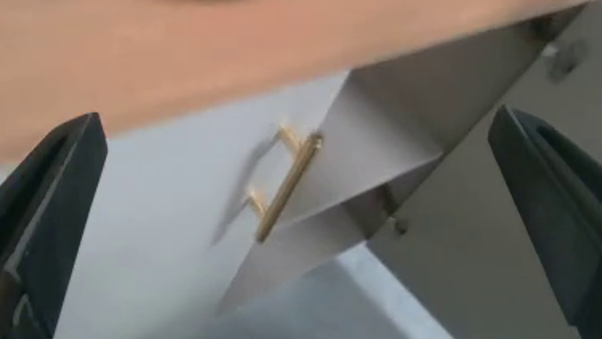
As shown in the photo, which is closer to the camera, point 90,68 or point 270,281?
point 90,68

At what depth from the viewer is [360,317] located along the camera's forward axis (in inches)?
41.45

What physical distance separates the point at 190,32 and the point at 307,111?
0.507ft

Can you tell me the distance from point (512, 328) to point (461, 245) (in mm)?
151

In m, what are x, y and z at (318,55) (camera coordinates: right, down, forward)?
(0.008, -0.057, 0.262)

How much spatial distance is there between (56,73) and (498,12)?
274mm

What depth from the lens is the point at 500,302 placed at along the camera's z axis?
84.8 cm

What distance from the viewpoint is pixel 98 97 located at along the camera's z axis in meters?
0.196

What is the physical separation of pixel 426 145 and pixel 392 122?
0.197 feet

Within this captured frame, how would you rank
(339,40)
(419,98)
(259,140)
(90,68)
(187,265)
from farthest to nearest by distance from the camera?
(419,98) → (187,265) → (259,140) → (339,40) → (90,68)

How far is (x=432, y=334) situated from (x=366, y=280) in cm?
16.8

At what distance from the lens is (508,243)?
0.788 m

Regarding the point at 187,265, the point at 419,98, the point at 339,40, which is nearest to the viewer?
the point at 339,40

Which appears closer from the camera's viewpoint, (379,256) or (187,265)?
(187,265)

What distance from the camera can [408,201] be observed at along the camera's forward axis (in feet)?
2.931

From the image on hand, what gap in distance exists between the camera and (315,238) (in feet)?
3.182

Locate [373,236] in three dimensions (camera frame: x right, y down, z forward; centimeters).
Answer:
(13.1, 12.4, 99.1)

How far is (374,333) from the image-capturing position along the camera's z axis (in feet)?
3.438

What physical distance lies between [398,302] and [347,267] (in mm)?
126

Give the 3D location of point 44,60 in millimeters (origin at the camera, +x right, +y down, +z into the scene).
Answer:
(-98, -42, 191)

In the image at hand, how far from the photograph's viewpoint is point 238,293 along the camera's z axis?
85.9 cm

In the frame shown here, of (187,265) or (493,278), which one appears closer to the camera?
(187,265)

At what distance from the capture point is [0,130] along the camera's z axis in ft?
0.578
